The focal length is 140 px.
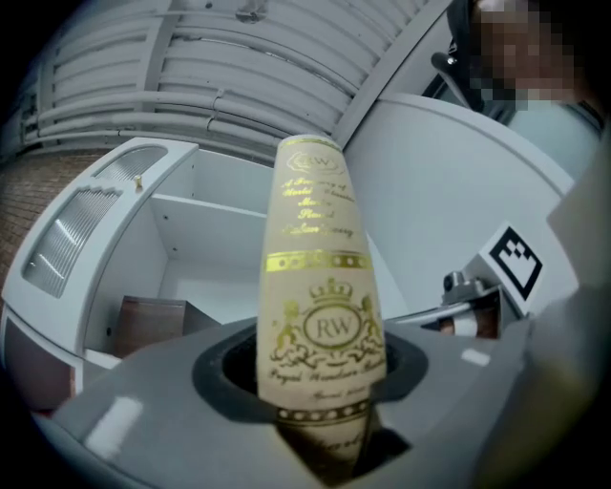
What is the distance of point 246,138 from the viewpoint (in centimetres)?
89.6

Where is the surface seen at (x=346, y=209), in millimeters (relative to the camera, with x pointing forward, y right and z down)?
(80, 21, -19)

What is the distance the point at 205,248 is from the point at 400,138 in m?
1.282

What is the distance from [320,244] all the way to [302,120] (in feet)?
5.359

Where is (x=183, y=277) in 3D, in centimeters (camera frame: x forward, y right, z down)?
(36.1, -39.1, 10.7)

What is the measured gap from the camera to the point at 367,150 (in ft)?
3.481

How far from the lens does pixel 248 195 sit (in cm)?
60.7

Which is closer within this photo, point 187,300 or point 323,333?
point 323,333

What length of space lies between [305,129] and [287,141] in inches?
46.47

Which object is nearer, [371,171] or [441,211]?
[441,211]

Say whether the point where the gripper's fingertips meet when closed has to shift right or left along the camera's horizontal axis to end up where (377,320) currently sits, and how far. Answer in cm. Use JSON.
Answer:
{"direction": "right", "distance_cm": 2.4}

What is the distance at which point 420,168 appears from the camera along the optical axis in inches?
26.22

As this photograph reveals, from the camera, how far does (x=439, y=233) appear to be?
567 millimetres

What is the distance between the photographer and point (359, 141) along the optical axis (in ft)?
3.795

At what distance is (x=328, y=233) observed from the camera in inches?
2.73

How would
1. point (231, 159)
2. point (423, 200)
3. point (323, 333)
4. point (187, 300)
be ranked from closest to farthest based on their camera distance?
point (323, 333) → point (187, 300) → point (231, 159) → point (423, 200)

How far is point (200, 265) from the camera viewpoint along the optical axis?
1.334 feet

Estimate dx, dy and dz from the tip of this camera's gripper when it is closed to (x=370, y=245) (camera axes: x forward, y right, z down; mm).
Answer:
(427, 234, -43)

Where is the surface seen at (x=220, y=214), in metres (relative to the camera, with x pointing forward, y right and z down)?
(0.310, -0.213, -0.070)

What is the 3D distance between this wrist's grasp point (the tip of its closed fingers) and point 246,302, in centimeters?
39.2

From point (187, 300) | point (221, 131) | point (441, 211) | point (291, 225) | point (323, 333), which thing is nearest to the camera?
point (323, 333)

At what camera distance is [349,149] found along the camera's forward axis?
126.5 centimetres

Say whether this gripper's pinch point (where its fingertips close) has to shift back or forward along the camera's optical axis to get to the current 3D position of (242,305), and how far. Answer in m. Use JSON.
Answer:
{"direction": "forward", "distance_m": 0.295}

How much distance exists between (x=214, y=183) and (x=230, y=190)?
0.075 m

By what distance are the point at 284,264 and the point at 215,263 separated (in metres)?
0.475

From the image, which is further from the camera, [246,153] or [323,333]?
[246,153]

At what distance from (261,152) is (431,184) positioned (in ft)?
4.011
